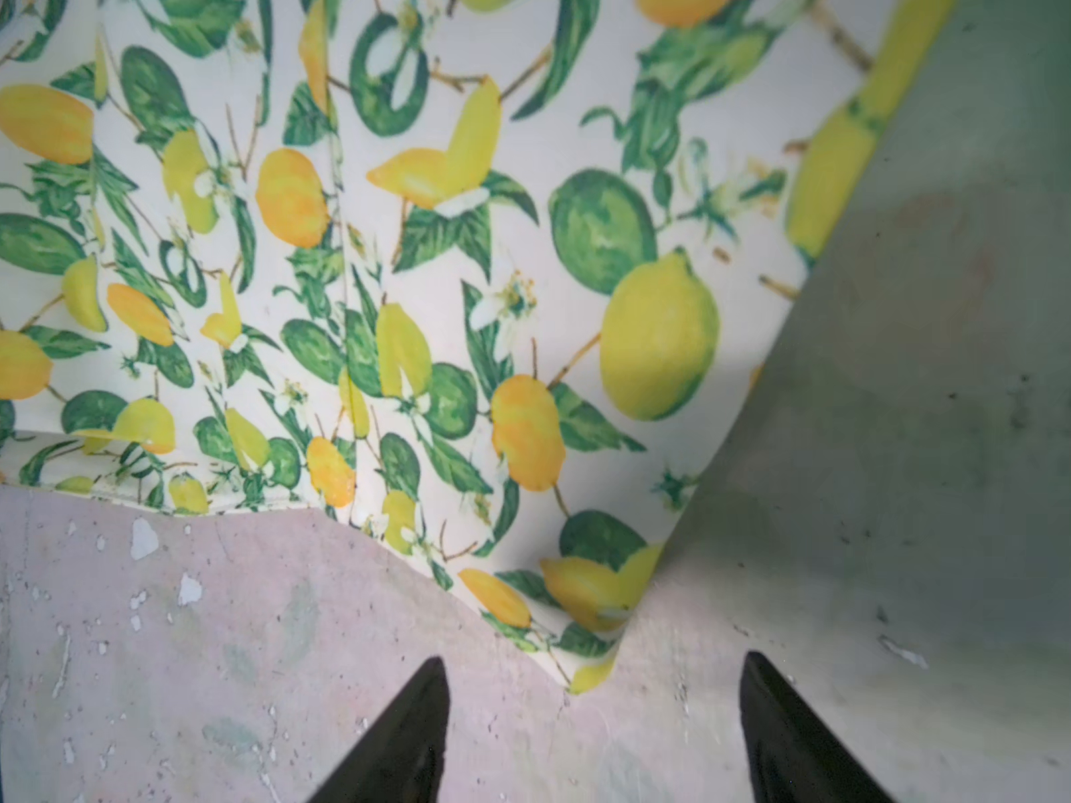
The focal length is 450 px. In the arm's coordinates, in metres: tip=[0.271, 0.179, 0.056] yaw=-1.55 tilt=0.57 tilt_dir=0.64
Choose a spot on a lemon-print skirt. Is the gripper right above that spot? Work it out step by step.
Lemon-print skirt: pixel (391, 263)
Going straight down, the gripper lands at: (603, 639)
Offset right in the image: about -0.047 m
Offset up in the image: about 0.085 m
Image right, in the arm's axes = (cos(yaw), sin(yaw)) = (cos(-1.55), sin(-1.55)) = (0.021, -1.000)
Image up, in the arm's axes = (-sin(yaw), cos(yaw)) = (1.000, 0.021)
Move = offset right * image right + offset up * image up = -0.047 * (0.021, -1.000) + 0.085 * (1.000, 0.021) = (0.084, 0.049) m
Target = tip + move = (0.271, 0.179) + (0.084, 0.049) = (0.355, 0.228) m
Length of the move = sqrt(0.084^2 + 0.049^2) = 0.097 m
Lined up (within 0.02 m)? 0.097 >= 0.02, so no
